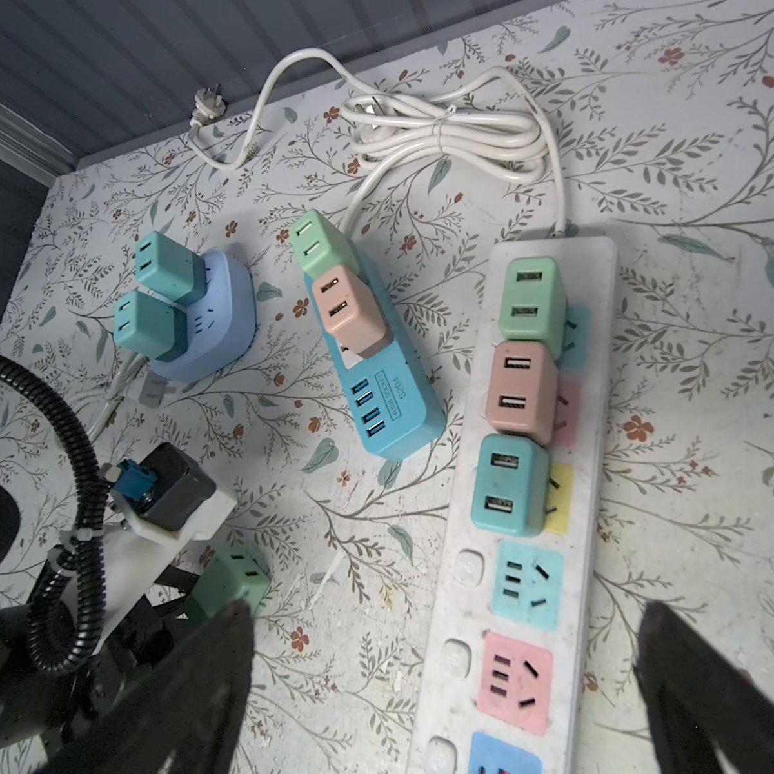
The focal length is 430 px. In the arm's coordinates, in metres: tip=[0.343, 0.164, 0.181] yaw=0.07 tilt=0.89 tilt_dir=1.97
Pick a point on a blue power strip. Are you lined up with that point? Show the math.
Blue power strip: pixel (393, 404)
Spot straight below the gripper: (548, 582)
Error right in the picture ≈ -0.088 m
Error up in the picture ≈ 0.096 m
Picture right, in the arm's axes = (cos(yaw), sin(yaw)) = (cos(0.07), sin(0.07)) = (0.998, 0.070)
Picture up, in the arm's axes = (-sin(yaw), cos(yaw)) = (-0.070, 0.998)
Move = error right × picture right + error up × picture up = -0.088 × (0.998, 0.070) + 0.096 × (-0.070, 0.998) = (-0.095, 0.090) m
Target = tip + move = (0.343, 0.164) + (-0.095, 0.090) = (0.248, 0.254) m
Length of the move = √((-0.095)² + 0.090²) = 0.131 m
Lined up (within 0.02 m)? 0.131 ≥ 0.02, so no
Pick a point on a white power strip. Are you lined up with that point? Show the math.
White power strip: pixel (531, 745)
Spot straight below the gripper: (548, 582)
Error right in the picture ≈ -0.014 m
Error up in the picture ≈ -0.065 m
Picture right, in the arm's axes = (cos(yaw), sin(yaw)) = (cos(0.07), sin(0.07)) = (0.998, 0.070)
Picture up, in the arm's axes = (-sin(yaw), cos(yaw)) = (-0.070, 0.998)
Move = error right × picture right + error up × picture up = -0.014 × (0.998, 0.070) + (-0.065) × (-0.070, 0.998) = (-0.009, -0.066) m
Target = tip + move = (0.343, 0.164) + (-0.009, -0.066) = (0.334, 0.098) m
Length of the move = √((-0.009)² + (-0.066)²) = 0.067 m
Lined up (within 0.02 m)? 0.067 ≥ 0.02, so no
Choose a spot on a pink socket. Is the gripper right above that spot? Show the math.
Pink socket: pixel (522, 372)
Spot straight below the gripper: (548, 582)
Error right in the picture ≈ 0.004 m
Error up in the picture ≈ 0.087 m
Picture right, in the arm's axes = (cos(yaw), sin(yaw)) = (cos(0.07), sin(0.07)) = (0.998, 0.070)
Picture up, in the arm's axes = (-sin(yaw), cos(yaw)) = (-0.070, 0.998)
Move = error right × picture right + error up × picture up = 0.004 × (0.998, 0.070) + 0.087 × (-0.070, 0.998) = (-0.002, 0.087) m
Target = tip + move = (0.343, 0.164) + (-0.002, 0.087) = (0.341, 0.251) m
Length of the move = √((-0.002)² + 0.087²) = 0.087 m
Lined up (within 0.02 m)? 0.087 ≥ 0.02, so no
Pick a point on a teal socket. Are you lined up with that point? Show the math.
Teal socket: pixel (169, 269)
Spot straight below the gripper: (548, 582)
Error right in the picture ≈ -0.275 m
Error up in the picture ≈ 0.214 m
Picture right, in the arm's axes = (cos(yaw), sin(yaw)) = (cos(0.07), sin(0.07)) = (0.998, 0.070)
Picture up, in the arm's axes = (-sin(yaw), cos(yaw)) = (-0.070, 0.998)
Move = error right × picture right + error up × picture up = -0.275 × (0.998, 0.070) + 0.214 × (-0.070, 0.998) = (-0.289, 0.194) m
Target = tip + move = (0.343, 0.164) + (-0.289, 0.194) = (0.054, 0.358) m
Length of the move = √((-0.289)² + 0.194²) = 0.348 m
Lined up (within 0.02 m)? 0.348 ≥ 0.02, so no
